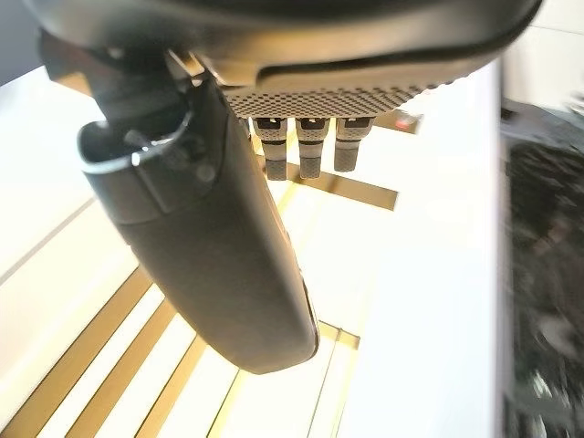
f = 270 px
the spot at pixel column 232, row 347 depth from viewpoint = 8.2 cm
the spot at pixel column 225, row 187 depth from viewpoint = 5.3 cm
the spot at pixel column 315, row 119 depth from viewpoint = 12.6 cm
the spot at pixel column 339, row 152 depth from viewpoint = 17.0 cm
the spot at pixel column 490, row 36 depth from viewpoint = 4.4 cm
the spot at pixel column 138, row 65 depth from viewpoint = 4.4 cm
